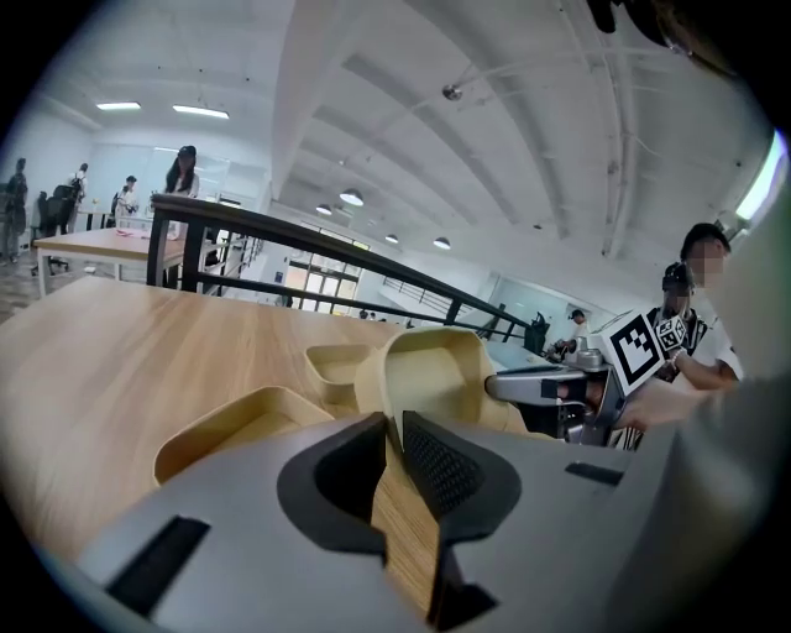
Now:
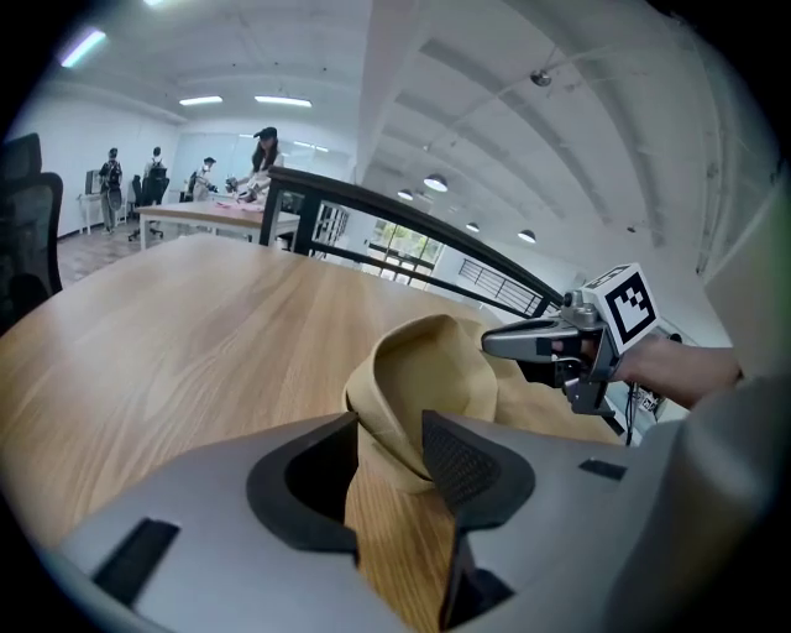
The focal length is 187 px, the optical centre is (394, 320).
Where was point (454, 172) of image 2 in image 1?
[370, 186]
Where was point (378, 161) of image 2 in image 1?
[296, 176]
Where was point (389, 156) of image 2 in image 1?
[307, 171]
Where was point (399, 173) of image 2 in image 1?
[317, 188]
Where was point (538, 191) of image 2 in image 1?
[450, 201]
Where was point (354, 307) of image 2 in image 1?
[222, 351]
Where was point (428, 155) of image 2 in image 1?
[345, 169]
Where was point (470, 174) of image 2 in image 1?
[386, 188]
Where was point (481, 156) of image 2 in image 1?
[396, 170]
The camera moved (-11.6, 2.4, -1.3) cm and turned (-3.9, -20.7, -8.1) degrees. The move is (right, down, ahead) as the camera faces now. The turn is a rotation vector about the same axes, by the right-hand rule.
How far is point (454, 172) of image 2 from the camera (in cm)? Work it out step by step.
Match in image 1: (370, 186)
Lens distortion: too large to triangulate
Depth ≈ 403.9 cm
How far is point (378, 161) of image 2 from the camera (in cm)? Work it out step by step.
Match in image 1: (296, 176)
Lens distortion: too large to triangulate
Depth ≈ 441.4 cm
